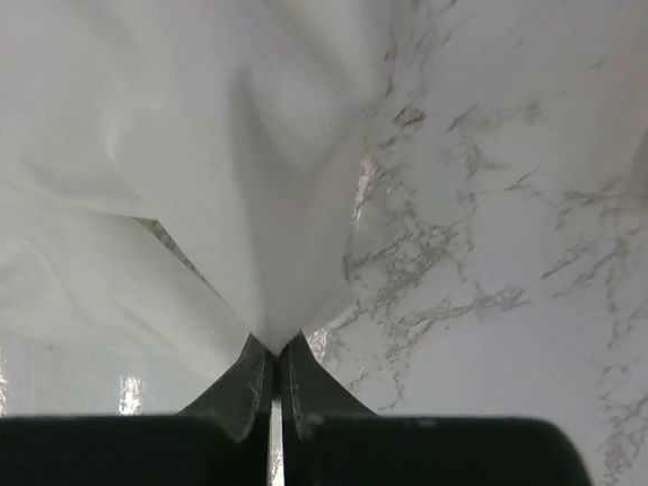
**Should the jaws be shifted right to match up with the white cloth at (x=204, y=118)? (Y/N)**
N

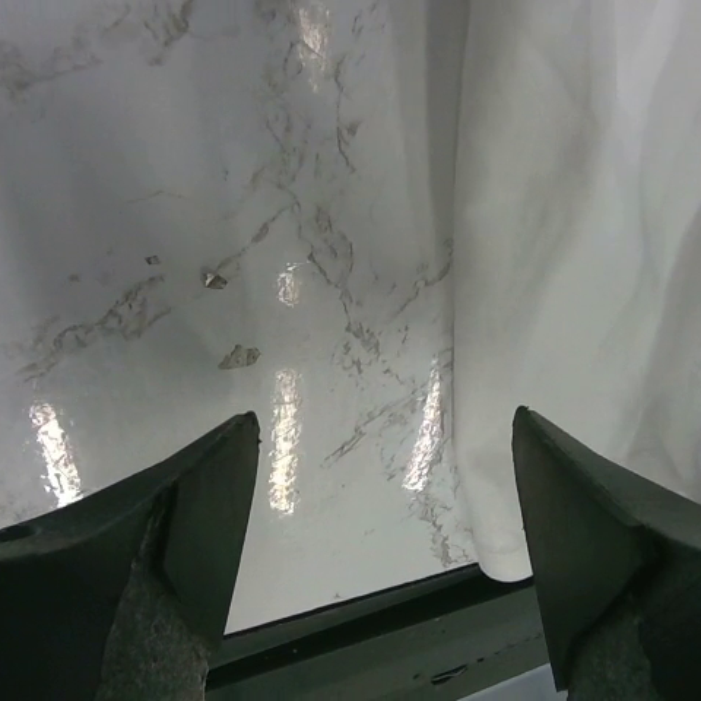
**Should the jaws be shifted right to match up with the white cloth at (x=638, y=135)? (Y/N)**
Y

